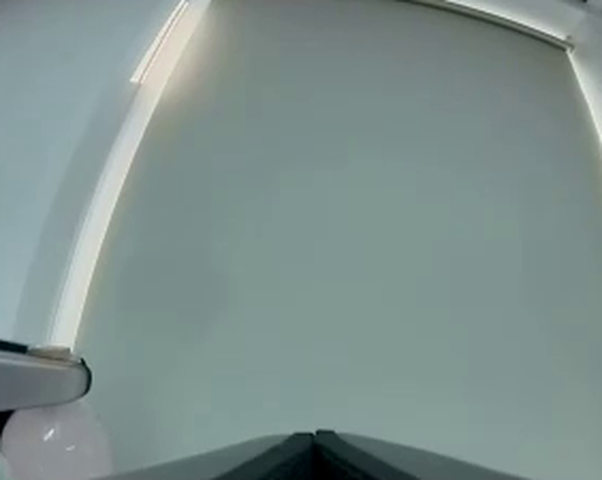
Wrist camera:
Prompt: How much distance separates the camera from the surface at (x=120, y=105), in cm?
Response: Approximately 75.7 centimeters.

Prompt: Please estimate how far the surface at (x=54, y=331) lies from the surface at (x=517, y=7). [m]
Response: Approximately 1.921 meters.

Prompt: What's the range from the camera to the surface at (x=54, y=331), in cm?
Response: Approximately 58.0 centimeters.

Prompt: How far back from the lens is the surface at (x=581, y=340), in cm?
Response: Approximately 64.9 centimeters.

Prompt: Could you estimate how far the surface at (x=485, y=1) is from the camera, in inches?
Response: Approximately 42.6 inches.

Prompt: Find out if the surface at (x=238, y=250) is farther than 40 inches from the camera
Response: No.

